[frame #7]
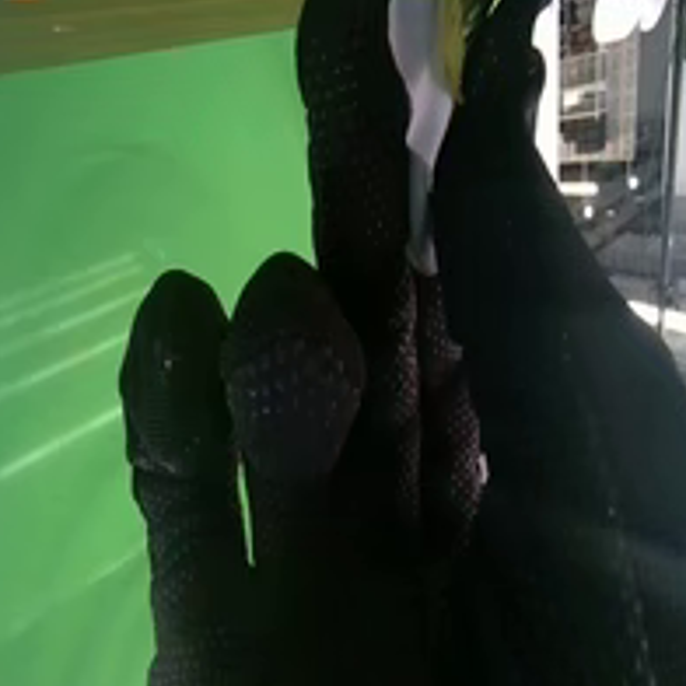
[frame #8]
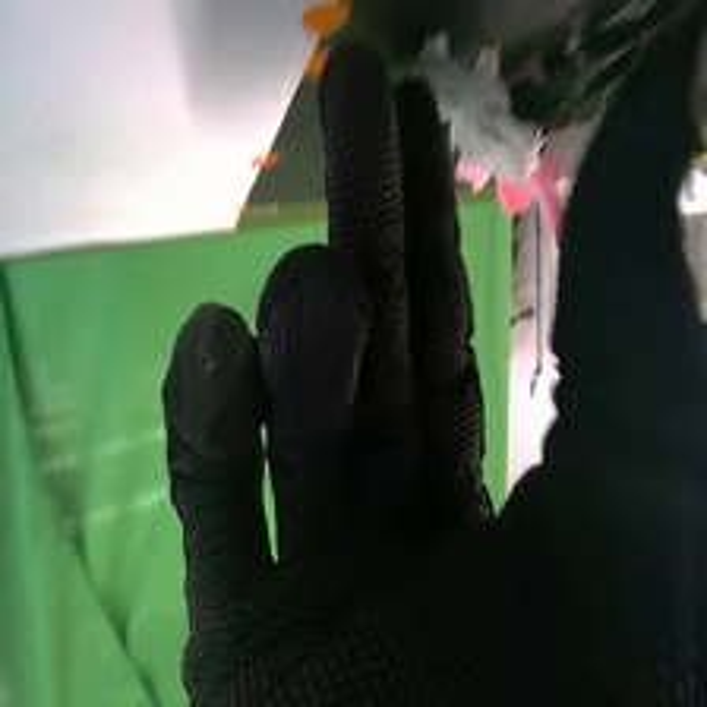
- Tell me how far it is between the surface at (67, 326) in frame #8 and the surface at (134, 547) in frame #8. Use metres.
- About 0.427 m, straight-line.
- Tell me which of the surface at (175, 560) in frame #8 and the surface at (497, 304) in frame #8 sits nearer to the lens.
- The surface at (175, 560) in frame #8 is closest.
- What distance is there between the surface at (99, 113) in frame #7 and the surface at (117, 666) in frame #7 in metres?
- Approximately 0.896 m.
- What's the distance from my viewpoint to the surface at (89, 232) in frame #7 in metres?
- It's roughly 0.940 m from the lens.
